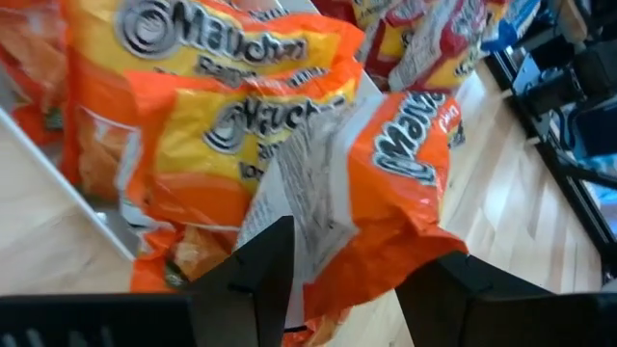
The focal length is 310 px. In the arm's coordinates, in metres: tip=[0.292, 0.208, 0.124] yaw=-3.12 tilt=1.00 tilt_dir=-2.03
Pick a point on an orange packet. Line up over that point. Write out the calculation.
Orange packet: pixel (395, 193)
Going straight down, the gripper lands at: (340, 230)
Gap right in the image ≈ -0.011 m (as if seen from straight overhead; perspective puts the point's pixel right of the landing spot)
Gap up in the image ≈ -0.002 m
Image right, in the arm's axes = (cos(yaw), sin(yaw)) = (cos(-3.12), sin(-3.12)) = (-1.000, -0.022)
Image up, in the arm's axes = (-sin(yaw), cos(yaw)) = (0.022, -1.000)
Move = gap right × image right + gap up × image up = -0.011 × (-1.000, -0.022) + (-0.002) × (0.022, -1.000) = (0.011, 0.002) m
Target = tip + move = (0.292, 0.208) + (0.011, 0.002) = (0.303, 0.210) m
Length of the move = √(0.011² + 0.002²) = 0.011 m
Lined up already (within 0.02 m)? 0.011 < 0.02, so yes
